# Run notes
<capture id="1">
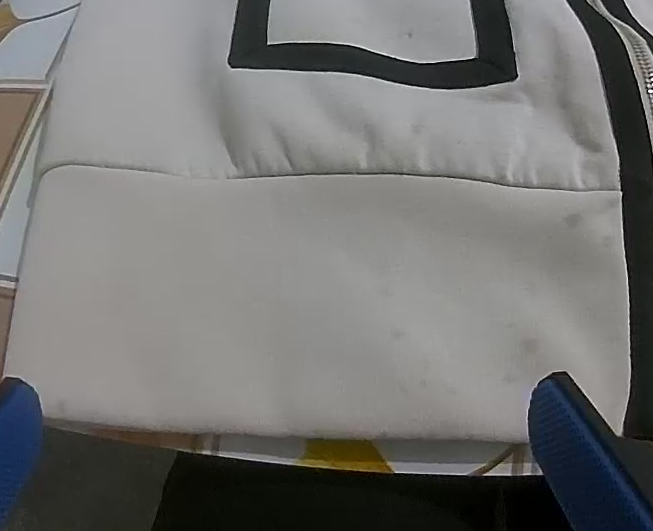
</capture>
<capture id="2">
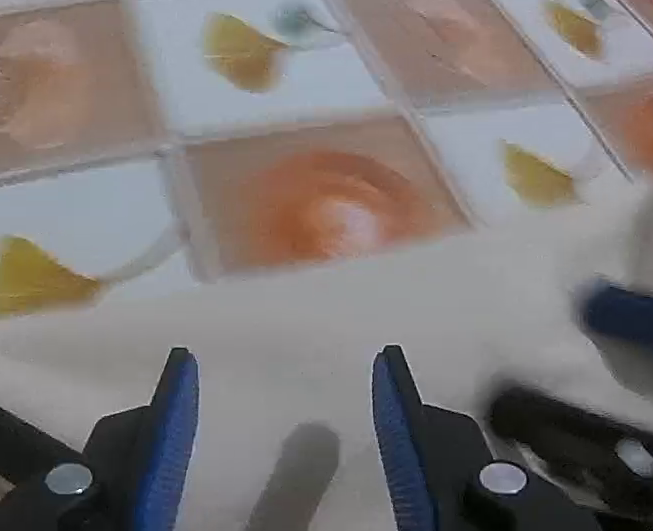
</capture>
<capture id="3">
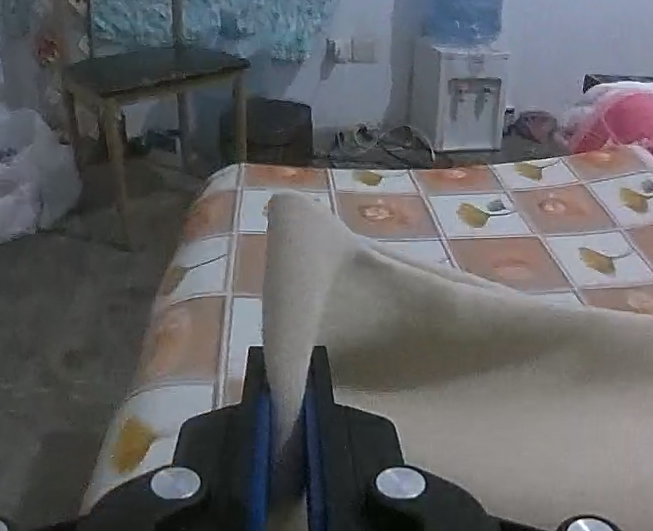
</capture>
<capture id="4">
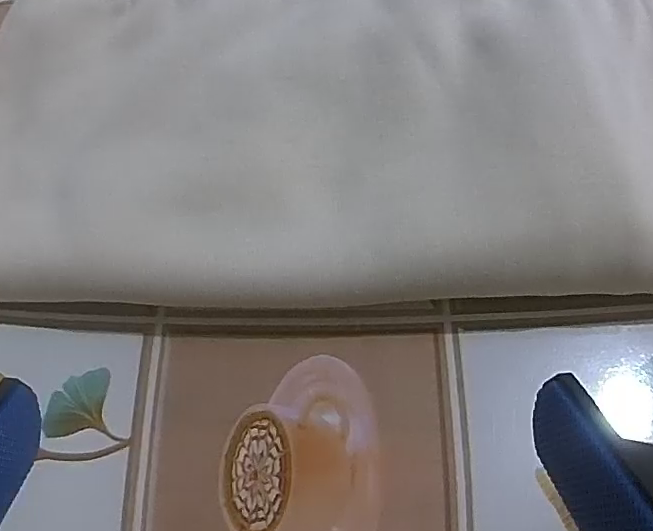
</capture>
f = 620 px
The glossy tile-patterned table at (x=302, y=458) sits 18.9 cm from the camera.
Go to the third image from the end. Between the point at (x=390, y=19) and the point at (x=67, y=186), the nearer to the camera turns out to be the point at (x=67, y=186).
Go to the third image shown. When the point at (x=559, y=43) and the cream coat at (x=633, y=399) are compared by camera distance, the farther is the point at (x=559, y=43).
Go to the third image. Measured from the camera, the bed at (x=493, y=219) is 62.2 cm away.
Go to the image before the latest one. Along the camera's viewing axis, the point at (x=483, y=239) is 58.8 cm out.
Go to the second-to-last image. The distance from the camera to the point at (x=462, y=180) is 69.7 cm.
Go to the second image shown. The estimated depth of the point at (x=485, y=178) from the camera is 24.1 cm.
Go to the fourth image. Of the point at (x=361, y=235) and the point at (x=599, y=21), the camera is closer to the point at (x=361, y=235).
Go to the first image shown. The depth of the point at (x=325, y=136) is 20.9 cm.
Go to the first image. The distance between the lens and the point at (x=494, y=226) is 19.2 cm.
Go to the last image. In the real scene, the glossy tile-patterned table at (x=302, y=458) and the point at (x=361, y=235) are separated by 7.5 cm, point to point.
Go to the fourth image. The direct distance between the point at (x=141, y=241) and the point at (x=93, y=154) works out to 4.3 cm.
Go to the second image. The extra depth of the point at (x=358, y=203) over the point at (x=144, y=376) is 6.8 cm.
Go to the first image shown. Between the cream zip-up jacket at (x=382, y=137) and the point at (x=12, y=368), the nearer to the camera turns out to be the point at (x=12, y=368).
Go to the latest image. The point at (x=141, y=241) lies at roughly 20.3 cm from the camera.
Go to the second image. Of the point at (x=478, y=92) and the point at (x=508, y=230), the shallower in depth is the point at (x=508, y=230).
